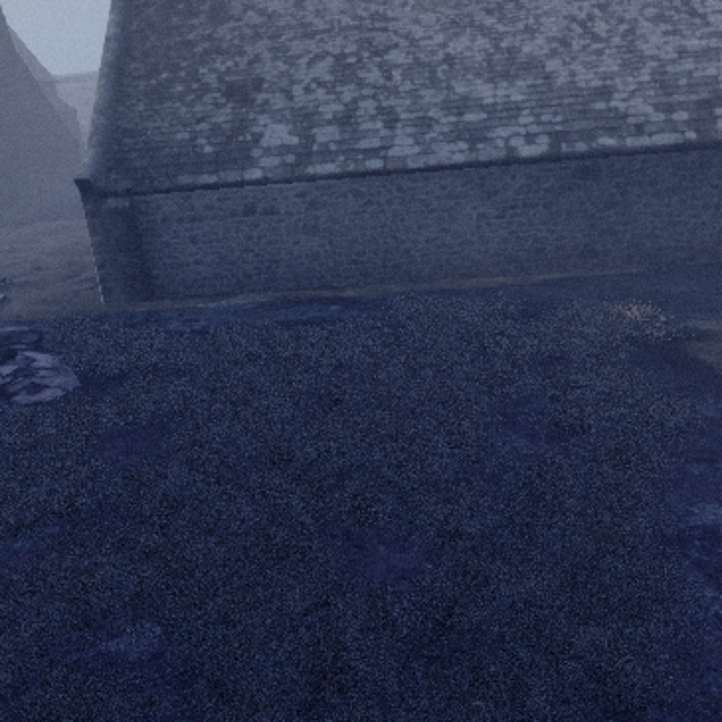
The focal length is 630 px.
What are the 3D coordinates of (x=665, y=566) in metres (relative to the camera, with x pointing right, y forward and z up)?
(3.03, 6.65, -2.12)

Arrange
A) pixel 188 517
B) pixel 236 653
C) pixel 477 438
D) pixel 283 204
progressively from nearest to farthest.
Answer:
1. pixel 236 653
2. pixel 188 517
3. pixel 477 438
4. pixel 283 204

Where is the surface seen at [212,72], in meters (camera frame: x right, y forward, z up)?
(-4.17, 18.23, 7.72)

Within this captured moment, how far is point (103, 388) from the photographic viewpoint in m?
11.8

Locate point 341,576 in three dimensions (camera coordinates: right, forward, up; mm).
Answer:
(-211, 6330, -2238)

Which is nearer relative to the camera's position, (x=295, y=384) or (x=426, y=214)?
(x=295, y=384)

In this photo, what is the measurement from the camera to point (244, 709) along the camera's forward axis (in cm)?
474

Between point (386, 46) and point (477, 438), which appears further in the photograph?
point (386, 46)

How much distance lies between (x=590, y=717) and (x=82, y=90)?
87677 mm

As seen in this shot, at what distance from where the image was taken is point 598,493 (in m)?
7.62

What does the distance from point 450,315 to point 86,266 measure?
1435cm

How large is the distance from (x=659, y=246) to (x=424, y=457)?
1249 cm

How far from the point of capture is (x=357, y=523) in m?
7.26

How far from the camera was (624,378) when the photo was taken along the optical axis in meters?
10.6

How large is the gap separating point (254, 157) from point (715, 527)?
13.6 metres

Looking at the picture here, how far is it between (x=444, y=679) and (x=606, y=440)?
474 centimetres

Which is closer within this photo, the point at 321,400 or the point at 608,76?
the point at 321,400

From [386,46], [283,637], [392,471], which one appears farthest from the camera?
[386,46]

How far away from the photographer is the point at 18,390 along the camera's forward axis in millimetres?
11532

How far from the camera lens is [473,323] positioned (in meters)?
13.1

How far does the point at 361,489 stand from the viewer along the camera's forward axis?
7.66 metres

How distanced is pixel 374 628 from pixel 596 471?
3846mm

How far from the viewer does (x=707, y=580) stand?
22.2 feet
